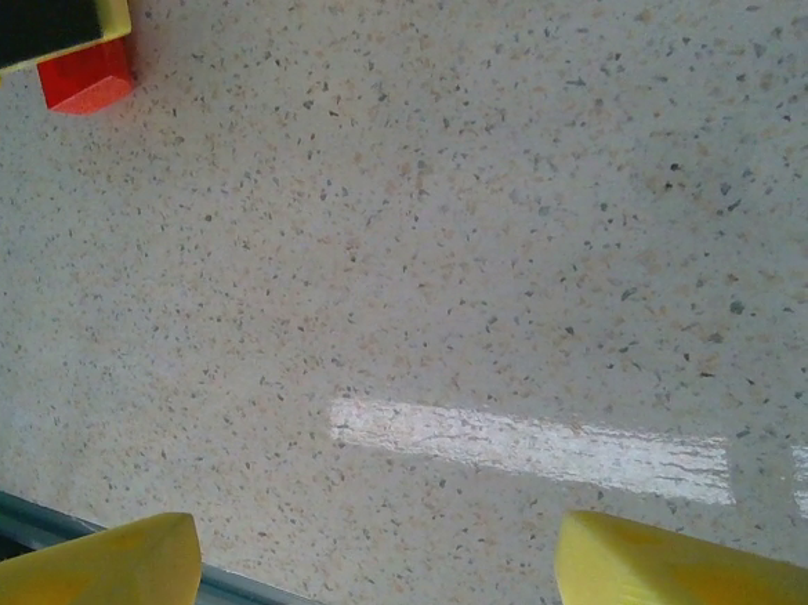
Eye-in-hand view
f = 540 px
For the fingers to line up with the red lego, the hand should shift 125 mm left.
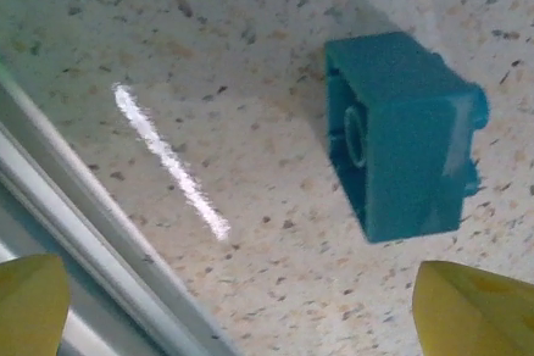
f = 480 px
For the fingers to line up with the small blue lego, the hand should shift 28 mm right.
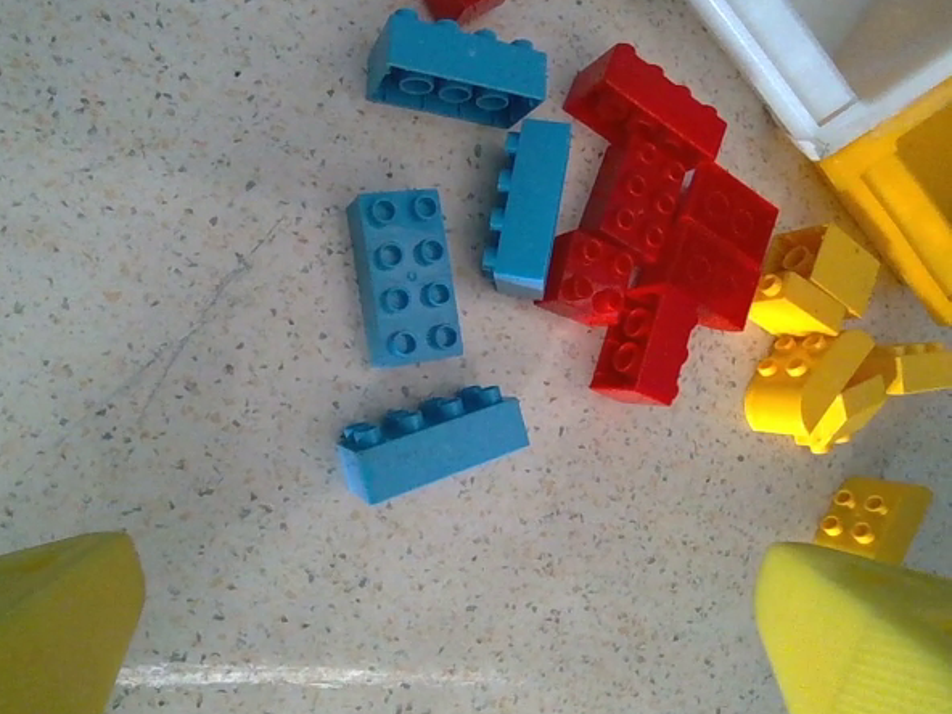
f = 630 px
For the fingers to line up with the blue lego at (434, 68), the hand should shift 5 mm left.
